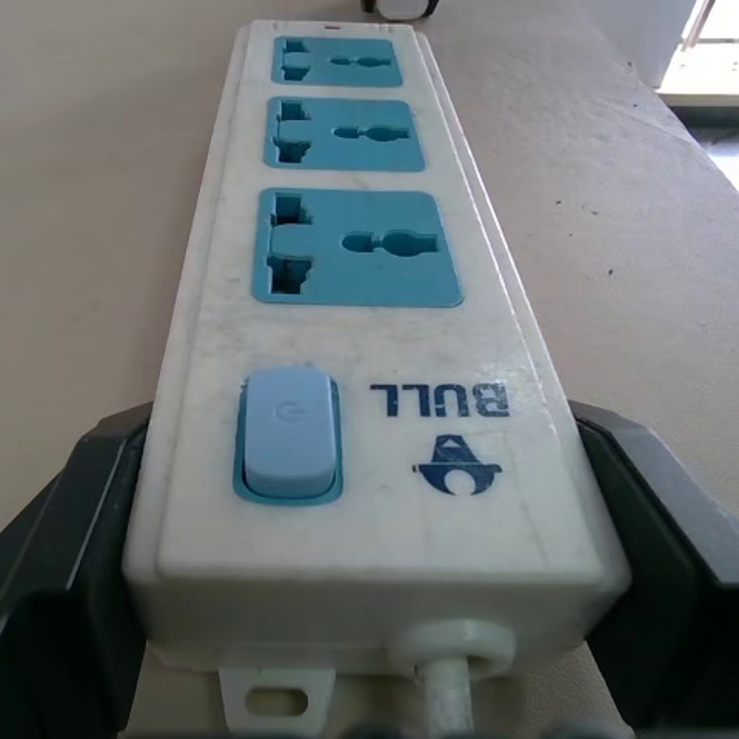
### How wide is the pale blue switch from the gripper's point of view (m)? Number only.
0.011

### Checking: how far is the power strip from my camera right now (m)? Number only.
0.069

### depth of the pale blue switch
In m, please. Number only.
0.070

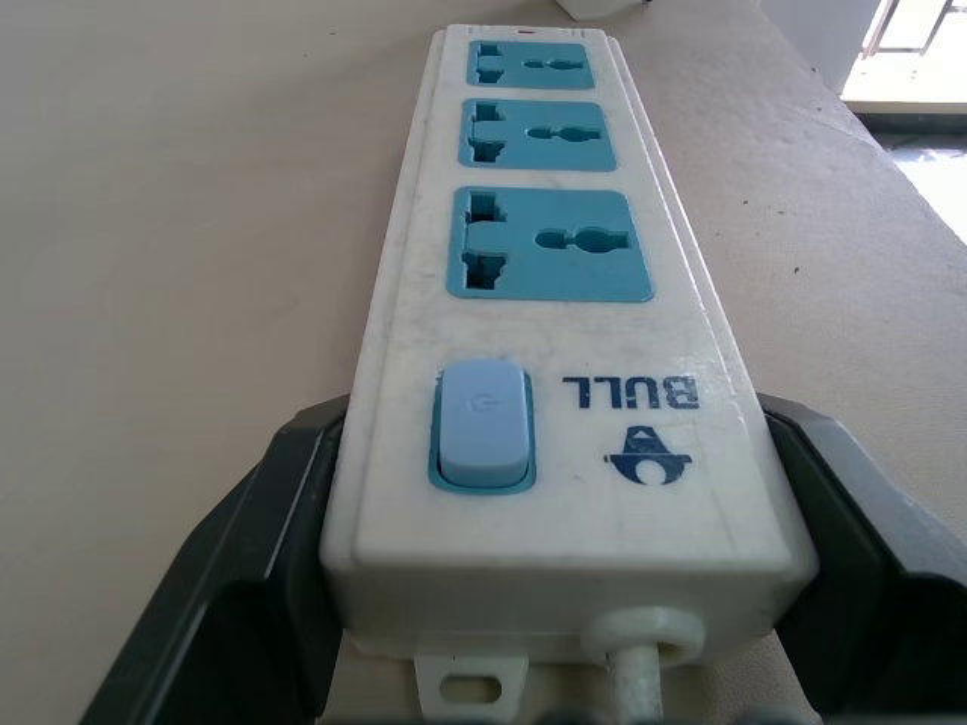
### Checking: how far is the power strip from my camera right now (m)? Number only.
0.070

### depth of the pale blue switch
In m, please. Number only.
0.075

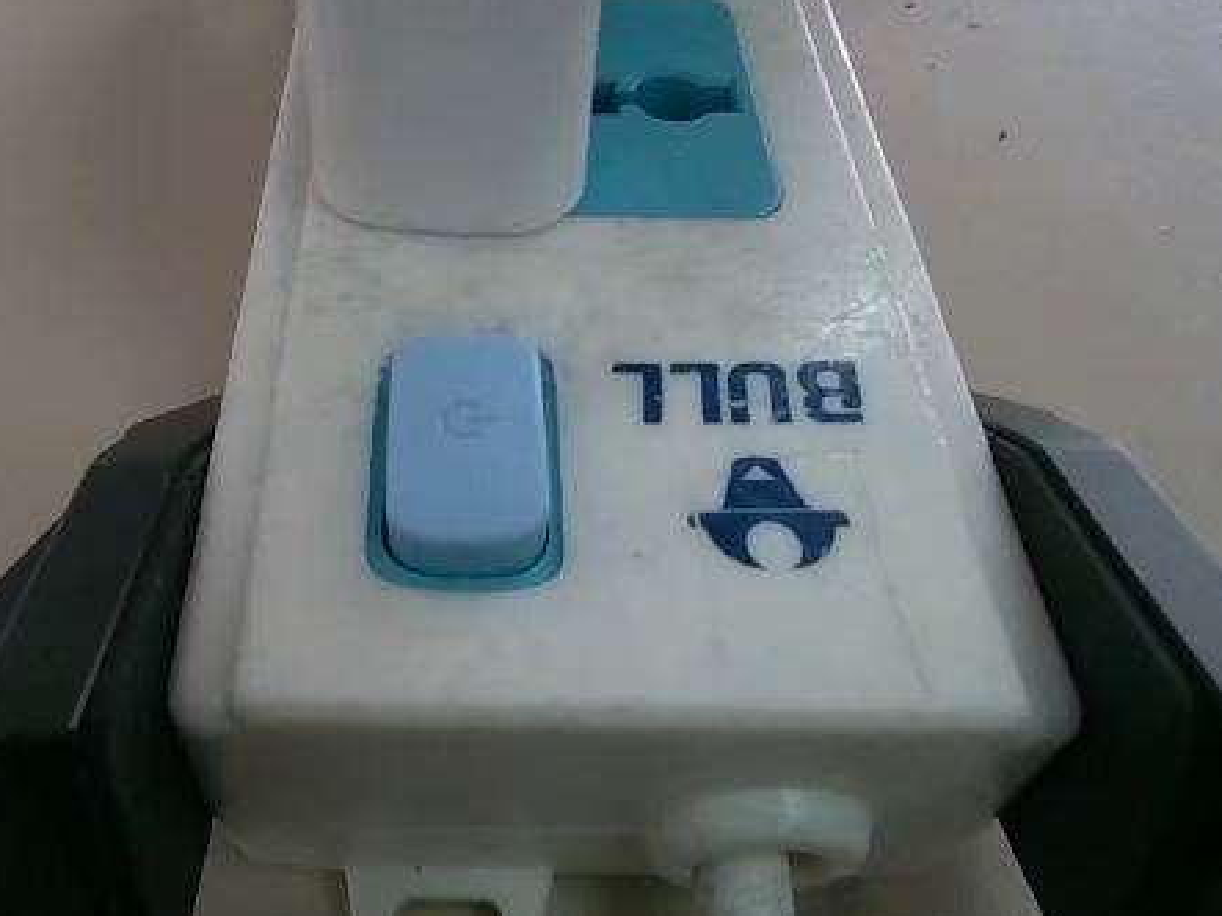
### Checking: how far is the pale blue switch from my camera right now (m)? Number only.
0.075

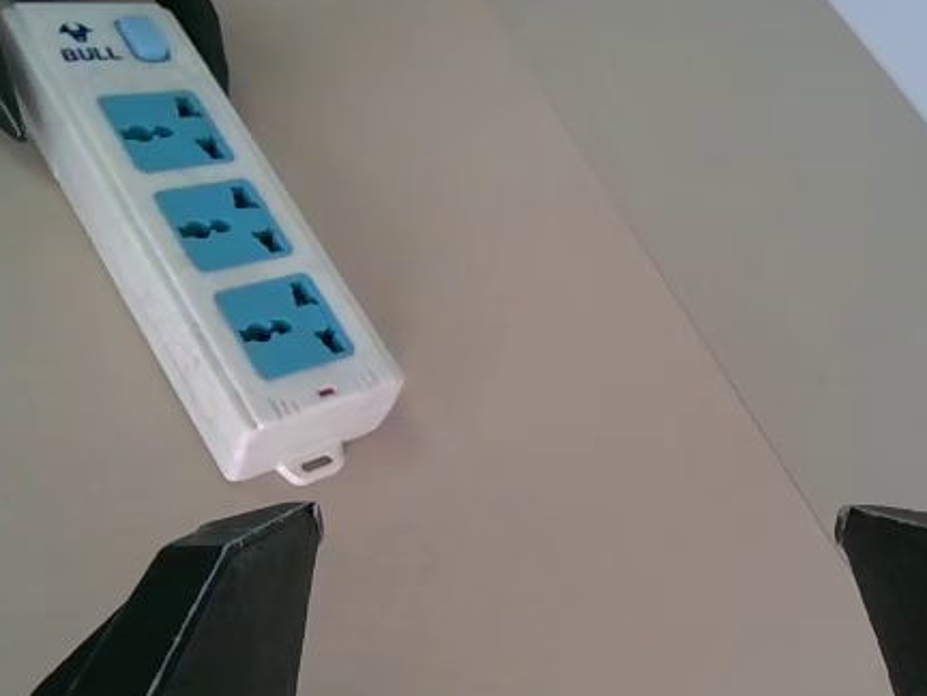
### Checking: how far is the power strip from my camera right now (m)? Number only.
0.250

